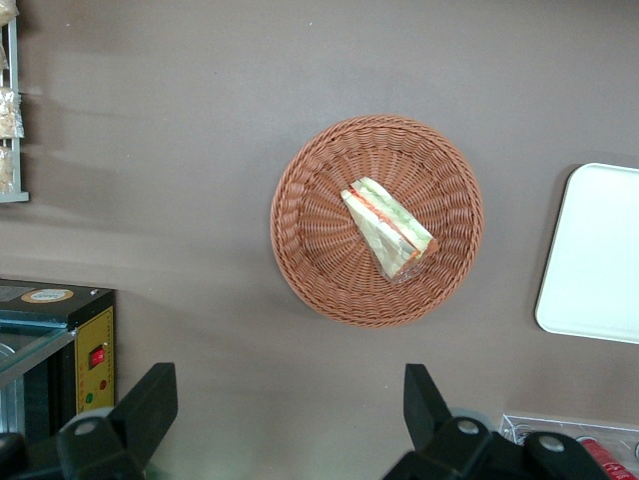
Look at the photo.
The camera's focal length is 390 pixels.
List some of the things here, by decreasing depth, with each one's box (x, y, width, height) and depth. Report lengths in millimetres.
1. clear plastic container: [499, 414, 140, 61]; 638 mm
2. white tray: [536, 163, 103, 180]; 598 mm
3. brown wicker basket: [271, 115, 212, 212]; 579 mm
4. clear plastic bag: [0, 147, 14, 47]; 535 mm
5. black and yellow machine: [0, 279, 116, 163]; 468 mm
6. wrapped sandwich: [340, 177, 98, 106]; 467 mm

